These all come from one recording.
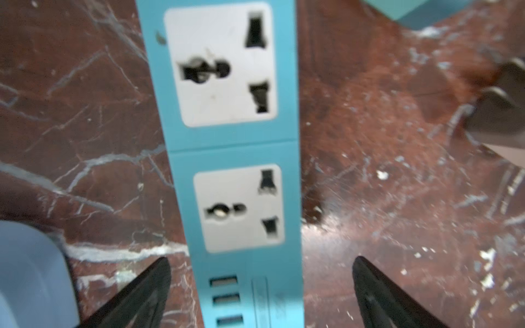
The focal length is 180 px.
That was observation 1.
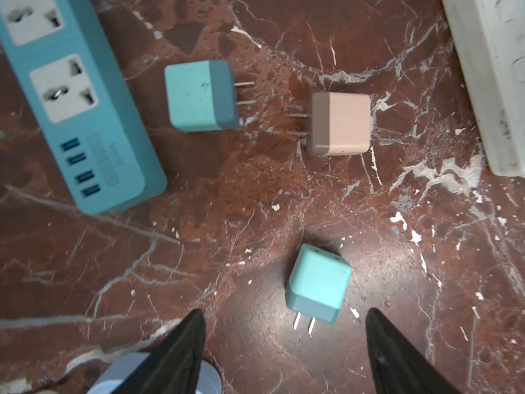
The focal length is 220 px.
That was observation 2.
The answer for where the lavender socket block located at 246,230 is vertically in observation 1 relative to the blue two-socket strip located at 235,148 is down.
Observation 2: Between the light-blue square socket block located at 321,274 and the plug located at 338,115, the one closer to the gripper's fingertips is the light-blue square socket block.
